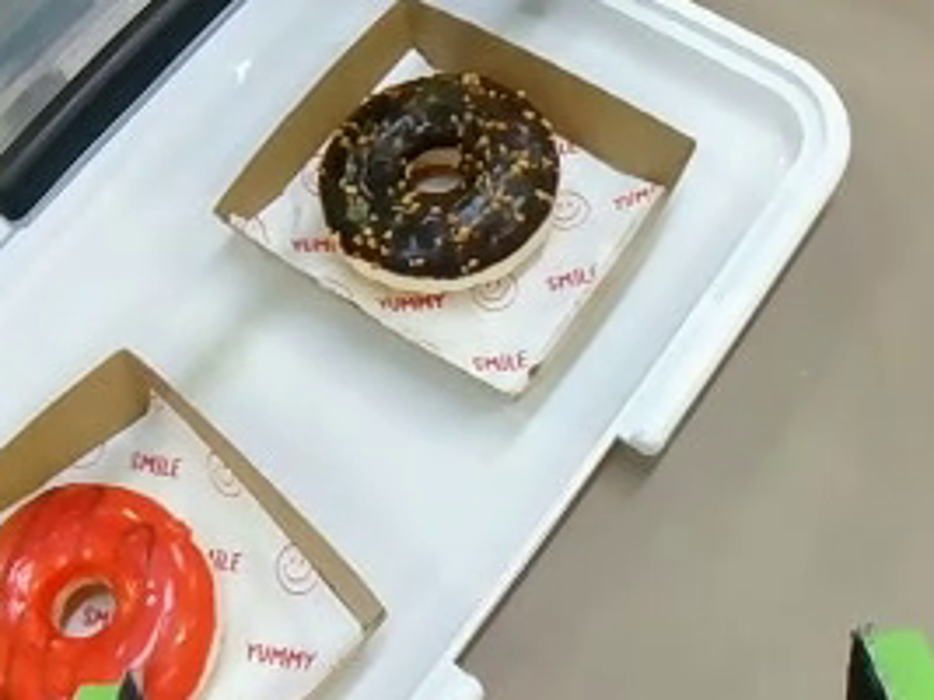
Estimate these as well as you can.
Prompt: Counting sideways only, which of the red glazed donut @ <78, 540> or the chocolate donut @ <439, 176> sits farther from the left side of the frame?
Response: the chocolate donut

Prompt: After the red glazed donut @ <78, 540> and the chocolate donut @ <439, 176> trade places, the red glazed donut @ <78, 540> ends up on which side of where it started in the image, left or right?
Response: right

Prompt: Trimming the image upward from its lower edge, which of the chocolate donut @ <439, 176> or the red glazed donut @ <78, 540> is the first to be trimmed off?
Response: the red glazed donut

